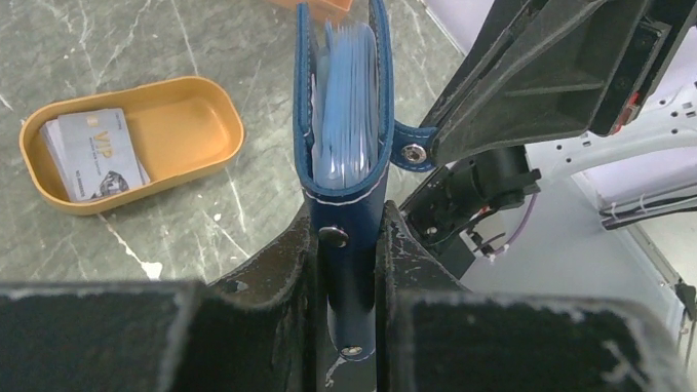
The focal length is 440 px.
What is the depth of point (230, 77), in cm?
54.2
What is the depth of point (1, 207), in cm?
38.2
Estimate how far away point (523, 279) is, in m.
0.661
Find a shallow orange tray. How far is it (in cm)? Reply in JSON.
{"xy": [181, 112], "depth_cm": 48.9}
